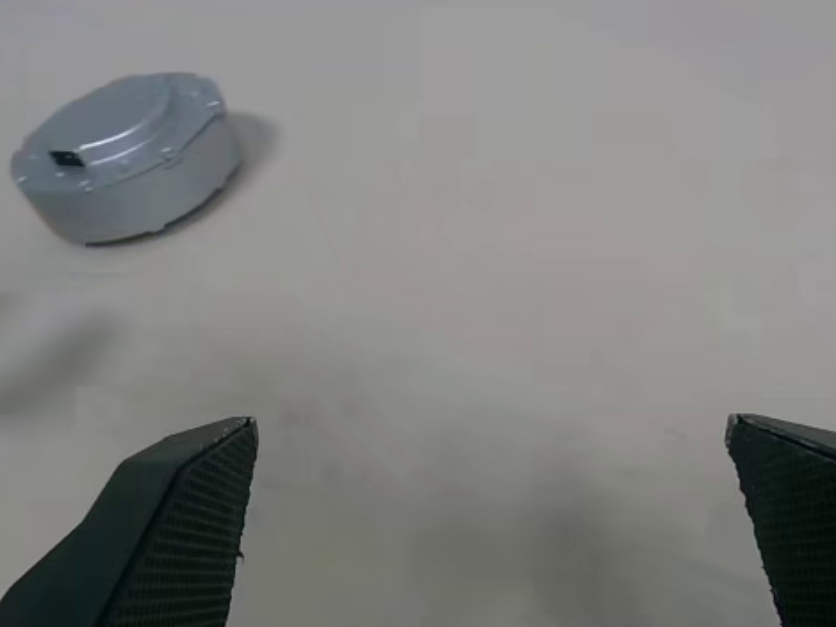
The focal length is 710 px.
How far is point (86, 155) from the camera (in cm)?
28.1
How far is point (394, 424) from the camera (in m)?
0.204
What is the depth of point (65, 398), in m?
0.238
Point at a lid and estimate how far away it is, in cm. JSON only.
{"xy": [127, 154], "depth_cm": 28.5}
